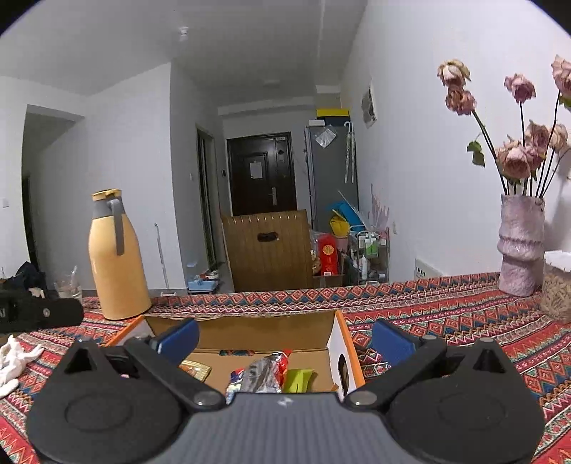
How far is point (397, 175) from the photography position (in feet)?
5.304

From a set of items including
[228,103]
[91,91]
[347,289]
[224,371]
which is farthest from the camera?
[228,103]

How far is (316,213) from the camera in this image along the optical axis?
9.808 feet

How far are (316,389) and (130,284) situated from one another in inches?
18.91

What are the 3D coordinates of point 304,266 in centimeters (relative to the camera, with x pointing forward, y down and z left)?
(120.4, 3.9, -8.3)

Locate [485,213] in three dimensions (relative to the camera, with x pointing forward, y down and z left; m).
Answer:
(0.744, -0.155, -0.712)

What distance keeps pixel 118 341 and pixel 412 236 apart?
1568mm

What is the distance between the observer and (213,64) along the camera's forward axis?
8.169 ft

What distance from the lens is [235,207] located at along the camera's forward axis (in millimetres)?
4749

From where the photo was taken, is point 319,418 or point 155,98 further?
point 155,98

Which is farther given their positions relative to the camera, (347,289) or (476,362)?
(347,289)

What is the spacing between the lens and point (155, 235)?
2652 mm

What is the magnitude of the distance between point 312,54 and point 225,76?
1.233m

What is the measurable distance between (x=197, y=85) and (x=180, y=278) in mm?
2682

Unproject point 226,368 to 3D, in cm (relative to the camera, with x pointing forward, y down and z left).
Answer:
(36.3, 16.4, 8.8)

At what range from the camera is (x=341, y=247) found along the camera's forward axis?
2.303 meters

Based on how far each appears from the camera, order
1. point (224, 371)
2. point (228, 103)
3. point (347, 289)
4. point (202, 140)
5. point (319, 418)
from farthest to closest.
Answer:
point (228, 103), point (202, 140), point (347, 289), point (224, 371), point (319, 418)

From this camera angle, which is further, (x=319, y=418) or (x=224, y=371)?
(x=224, y=371)

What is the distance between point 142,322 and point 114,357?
0.366m

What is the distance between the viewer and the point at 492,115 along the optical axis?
567mm

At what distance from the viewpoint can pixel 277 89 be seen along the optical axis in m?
3.565

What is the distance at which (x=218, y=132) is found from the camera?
13.481 ft

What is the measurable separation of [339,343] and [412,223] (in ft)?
4.495
